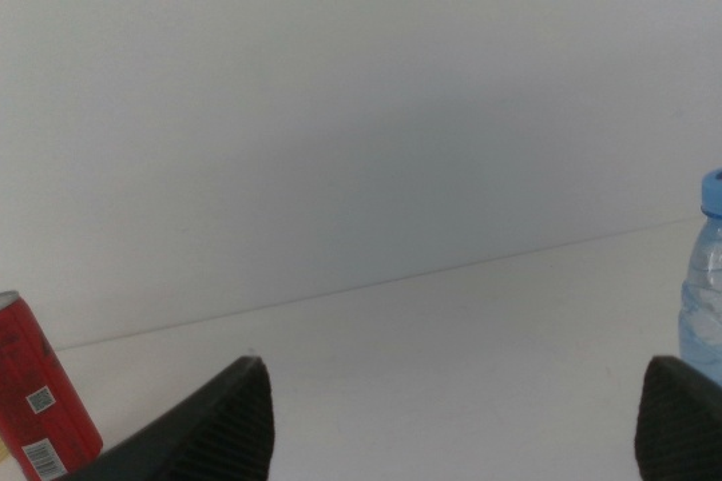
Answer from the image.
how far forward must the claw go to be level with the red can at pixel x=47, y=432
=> approximately 26.7 cm
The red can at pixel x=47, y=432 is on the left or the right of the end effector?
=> left
